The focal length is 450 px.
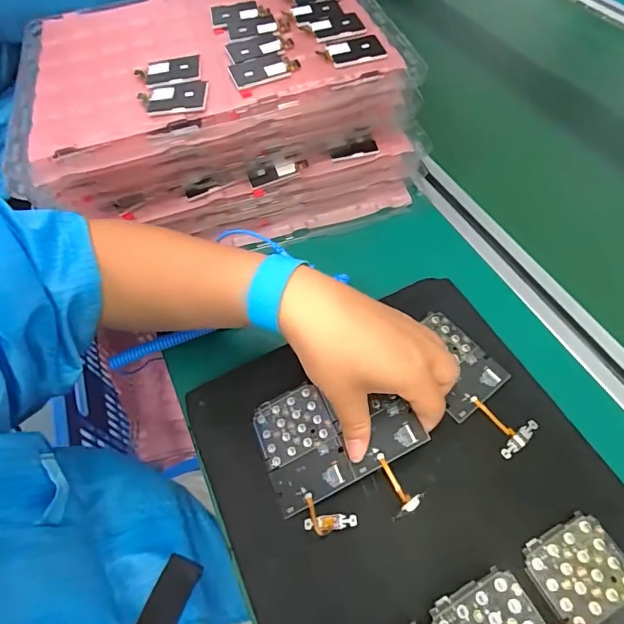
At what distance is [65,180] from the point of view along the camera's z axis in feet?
1.195

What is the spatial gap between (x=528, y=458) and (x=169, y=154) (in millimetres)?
361

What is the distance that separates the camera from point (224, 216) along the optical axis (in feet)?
1.403

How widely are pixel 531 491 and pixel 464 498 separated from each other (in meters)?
0.045

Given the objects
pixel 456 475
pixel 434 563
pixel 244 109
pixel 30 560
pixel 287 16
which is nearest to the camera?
pixel 30 560

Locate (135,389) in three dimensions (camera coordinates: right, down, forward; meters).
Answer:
(-0.386, 0.166, 1.007)

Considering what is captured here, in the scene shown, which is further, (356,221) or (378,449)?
(356,221)

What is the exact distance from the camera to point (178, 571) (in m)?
0.314

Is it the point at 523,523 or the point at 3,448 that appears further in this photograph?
the point at 523,523

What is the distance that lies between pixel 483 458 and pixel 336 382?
0.123m

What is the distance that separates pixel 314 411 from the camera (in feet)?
1.085

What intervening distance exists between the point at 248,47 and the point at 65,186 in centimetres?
20.1

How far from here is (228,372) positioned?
1.221ft

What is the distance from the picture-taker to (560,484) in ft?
0.981

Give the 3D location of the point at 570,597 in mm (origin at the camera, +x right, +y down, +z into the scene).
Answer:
(152, 167, 266)

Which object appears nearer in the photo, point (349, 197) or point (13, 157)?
point (13, 157)

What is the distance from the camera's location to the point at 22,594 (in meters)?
0.229

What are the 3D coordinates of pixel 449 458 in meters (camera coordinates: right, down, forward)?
(0.097, 0.102, 0.317)

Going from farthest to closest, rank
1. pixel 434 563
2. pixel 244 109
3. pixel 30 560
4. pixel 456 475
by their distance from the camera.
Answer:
pixel 244 109 > pixel 456 475 > pixel 434 563 > pixel 30 560

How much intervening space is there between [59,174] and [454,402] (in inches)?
13.96

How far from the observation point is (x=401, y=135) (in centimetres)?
42.5

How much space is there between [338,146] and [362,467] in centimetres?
29.1

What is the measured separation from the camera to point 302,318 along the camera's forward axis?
0.268 metres
